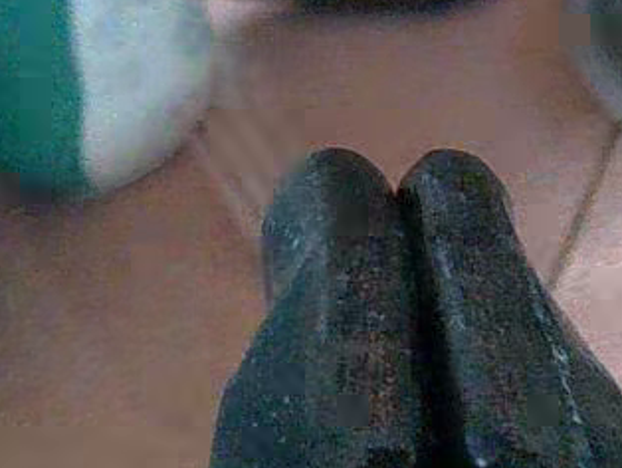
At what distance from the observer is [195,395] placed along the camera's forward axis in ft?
0.522

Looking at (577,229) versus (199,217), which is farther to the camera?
(199,217)

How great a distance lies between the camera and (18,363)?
18.0 centimetres

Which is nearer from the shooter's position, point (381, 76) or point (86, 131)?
point (86, 131)

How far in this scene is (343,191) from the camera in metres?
0.087

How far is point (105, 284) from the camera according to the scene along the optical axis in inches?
7.49

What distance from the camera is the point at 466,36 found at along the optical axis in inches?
8.77

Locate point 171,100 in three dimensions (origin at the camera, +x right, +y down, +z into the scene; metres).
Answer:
(-0.036, -0.035, 0.208)

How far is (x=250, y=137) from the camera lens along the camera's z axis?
0.710ft

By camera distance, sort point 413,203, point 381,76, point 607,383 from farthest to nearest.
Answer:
point 381,76 > point 413,203 > point 607,383

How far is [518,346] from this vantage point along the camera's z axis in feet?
0.210

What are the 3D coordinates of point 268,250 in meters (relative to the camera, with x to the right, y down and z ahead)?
(-0.005, 0.002, 0.091)

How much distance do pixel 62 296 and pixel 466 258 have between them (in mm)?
140

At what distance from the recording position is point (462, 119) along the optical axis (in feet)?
0.644

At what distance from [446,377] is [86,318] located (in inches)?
5.35

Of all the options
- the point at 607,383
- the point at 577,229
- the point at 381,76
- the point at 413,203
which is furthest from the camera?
the point at 381,76

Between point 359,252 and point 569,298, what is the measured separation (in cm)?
9.0

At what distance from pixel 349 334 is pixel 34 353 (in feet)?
0.441

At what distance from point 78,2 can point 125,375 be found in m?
0.083

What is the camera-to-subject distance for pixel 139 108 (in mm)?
201

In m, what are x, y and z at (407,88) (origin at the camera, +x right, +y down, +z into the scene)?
(0.026, -0.040, 0.213)

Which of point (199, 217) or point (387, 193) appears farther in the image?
point (199, 217)

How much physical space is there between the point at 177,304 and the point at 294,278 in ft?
0.363
